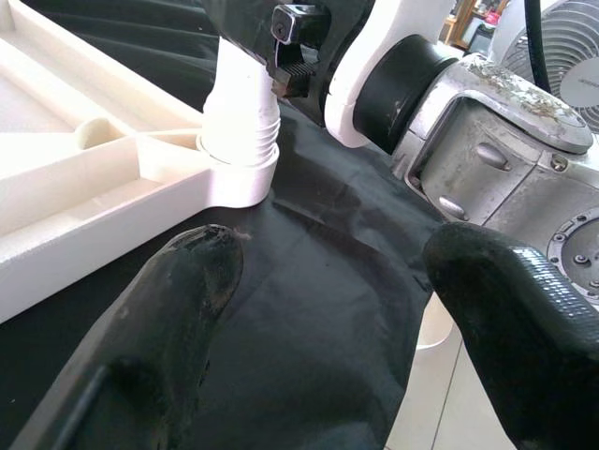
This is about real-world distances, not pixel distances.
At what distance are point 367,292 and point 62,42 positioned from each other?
0.321 metres

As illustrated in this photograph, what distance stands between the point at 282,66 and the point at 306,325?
139mm

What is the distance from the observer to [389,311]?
24.3 cm

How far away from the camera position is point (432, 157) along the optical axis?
0.474 ft

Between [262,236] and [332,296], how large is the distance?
0.063m

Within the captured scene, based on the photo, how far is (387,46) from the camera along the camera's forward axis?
13.6 centimetres

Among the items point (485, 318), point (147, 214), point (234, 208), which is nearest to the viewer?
point (485, 318)

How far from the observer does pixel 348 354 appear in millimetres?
213

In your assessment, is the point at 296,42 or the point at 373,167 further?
the point at 373,167

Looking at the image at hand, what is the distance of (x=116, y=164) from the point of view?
0.763ft

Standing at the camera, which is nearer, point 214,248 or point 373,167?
point 214,248

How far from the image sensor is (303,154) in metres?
0.340

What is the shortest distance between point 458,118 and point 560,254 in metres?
0.059

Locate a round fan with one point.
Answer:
[552,52]

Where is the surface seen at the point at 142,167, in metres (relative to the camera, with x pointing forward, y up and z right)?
(0.245, 0.036, -0.103)

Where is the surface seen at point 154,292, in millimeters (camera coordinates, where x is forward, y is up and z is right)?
(66, -12, -25)

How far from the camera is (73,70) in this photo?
0.311 m

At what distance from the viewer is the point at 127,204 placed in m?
0.197
